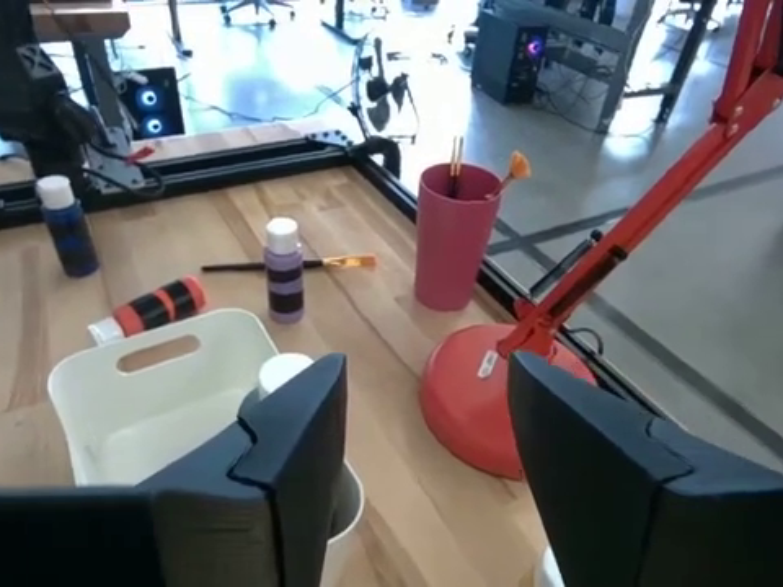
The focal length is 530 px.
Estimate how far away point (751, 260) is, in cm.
220.5
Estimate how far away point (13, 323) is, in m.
0.477
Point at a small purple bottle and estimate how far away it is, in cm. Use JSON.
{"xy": [284, 258], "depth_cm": 46.0}
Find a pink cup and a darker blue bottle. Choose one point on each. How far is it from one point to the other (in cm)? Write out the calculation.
Pink cup: at (454, 219), depth ≈ 46.8 cm
Darker blue bottle: at (59, 204), depth ≈ 48.5 cm
Difference in the image plane ≈ 36.1 cm
Depth difference = 48.5 - 46.8 = 1.7 cm
Distance = √(difference in the image plane² + depth difference²) = √(36.1² + 1.7²) = 36.1 cm
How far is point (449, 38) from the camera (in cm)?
436.2
